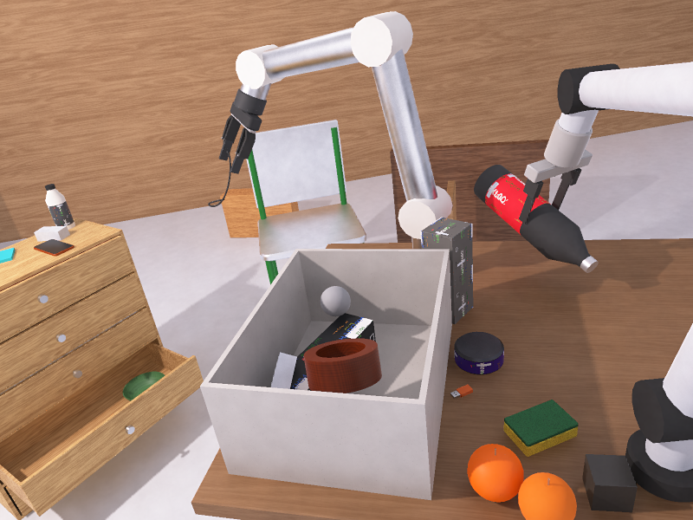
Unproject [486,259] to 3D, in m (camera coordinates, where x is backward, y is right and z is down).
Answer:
(-1.253, 0.335, -0.001)

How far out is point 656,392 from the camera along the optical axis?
0.621 metres

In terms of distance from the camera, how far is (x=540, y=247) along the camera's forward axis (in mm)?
1073

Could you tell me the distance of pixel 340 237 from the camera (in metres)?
2.133

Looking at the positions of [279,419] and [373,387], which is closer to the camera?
[279,419]

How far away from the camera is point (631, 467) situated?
0.684m

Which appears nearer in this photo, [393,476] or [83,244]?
[393,476]

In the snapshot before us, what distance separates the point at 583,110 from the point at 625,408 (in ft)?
1.625

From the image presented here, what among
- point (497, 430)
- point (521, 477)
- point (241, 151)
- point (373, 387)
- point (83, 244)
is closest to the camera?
point (521, 477)

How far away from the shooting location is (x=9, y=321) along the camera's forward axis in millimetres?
1512

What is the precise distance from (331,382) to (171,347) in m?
1.848

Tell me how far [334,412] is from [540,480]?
0.863 ft

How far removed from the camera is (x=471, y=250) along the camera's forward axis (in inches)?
40.13

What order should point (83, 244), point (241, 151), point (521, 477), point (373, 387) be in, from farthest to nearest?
point (83, 244), point (241, 151), point (373, 387), point (521, 477)

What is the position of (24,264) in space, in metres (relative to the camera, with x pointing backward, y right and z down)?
(-1.604, -0.986, 0.015)

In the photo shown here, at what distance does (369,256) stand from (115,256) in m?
1.109

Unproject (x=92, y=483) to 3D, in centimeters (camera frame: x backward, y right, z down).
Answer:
(-175.4, -85.2, 74.7)

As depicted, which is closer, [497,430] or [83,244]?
[497,430]

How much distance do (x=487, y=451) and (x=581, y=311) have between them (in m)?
0.469

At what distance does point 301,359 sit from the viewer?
87.8 cm

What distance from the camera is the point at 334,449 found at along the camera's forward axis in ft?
2.286

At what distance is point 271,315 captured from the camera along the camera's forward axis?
907mm

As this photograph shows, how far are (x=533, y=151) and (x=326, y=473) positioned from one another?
85.80 inches
